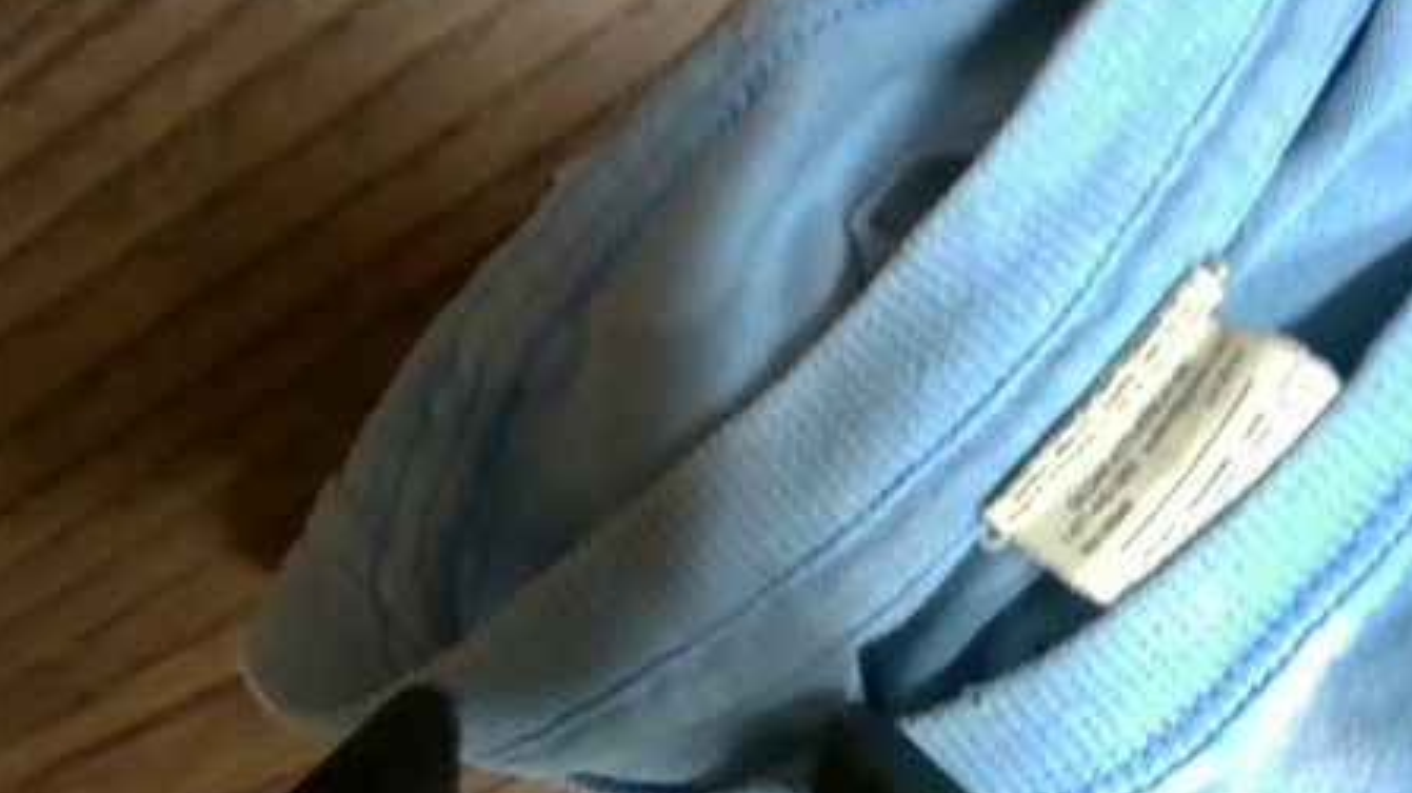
Q1. What does the small white label measure lengthwise? A rough figure will do.
A1. 3 centimetres.

Q2. Tell me the distance from the camera to the cloth. A rough figure will do.
A2. 9 centimetres.

Q3. need distance the cloth at pixel [1255, 42] to the small white label at pixel [1214, 393]
A rough figure will do.
A3. 3 centimetres.

Q4. What is the depth value of the small white label? A rough figure will do.
A4. 9 centimetres.

